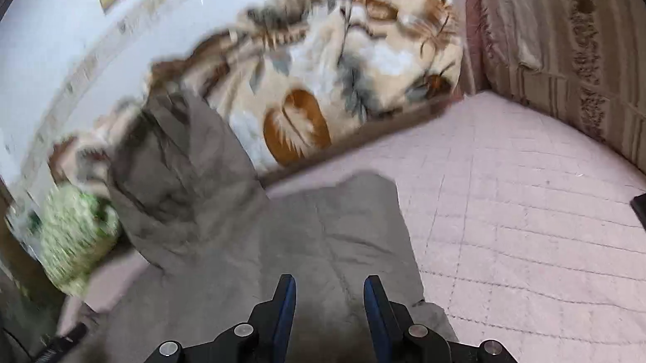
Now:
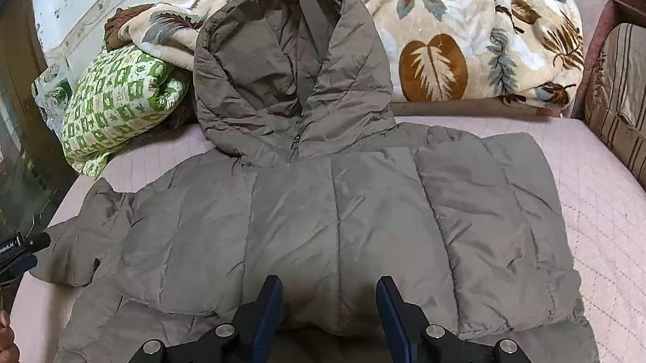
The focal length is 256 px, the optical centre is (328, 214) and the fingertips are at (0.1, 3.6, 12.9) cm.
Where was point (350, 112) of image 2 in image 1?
[221, 209]
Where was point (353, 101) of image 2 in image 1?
[222, 199]
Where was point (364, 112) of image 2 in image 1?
[232, 205]
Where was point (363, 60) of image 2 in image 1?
[220, 160]
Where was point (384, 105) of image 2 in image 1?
[249, 190]
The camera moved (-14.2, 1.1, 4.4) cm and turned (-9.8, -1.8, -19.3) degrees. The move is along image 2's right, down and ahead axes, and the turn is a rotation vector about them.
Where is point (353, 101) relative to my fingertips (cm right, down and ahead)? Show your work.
In image 1: (222, 199)
Lens distortion: too large to triangulate
Depth: about 28.1 cm
Right of the camera: about 3.0 cm
Down from the camera: about -13.4 cm
From the fingertips = (right, down, depth) - fingertips = (3.0, -13.4, 28.1) - (0.1, 3.6, 12.9) = (2.9, -17.0, 15.2) cm
Between the fingers? no
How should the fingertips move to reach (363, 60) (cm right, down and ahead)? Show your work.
In image 1: (220, 160)
Lens distortion: too large to triangulate
Depth: about 26.7 cm
Right of the camera: about 4.3 cm
Down from the camera: about -18.7 cm
From the fingertips = (right, down, depth) - fingertips = (4.3, -18.7, 26.7) - (0.1, 3.6, 12.9) = (4.2, -22.3, 13.8) cm
Between the fingers? no
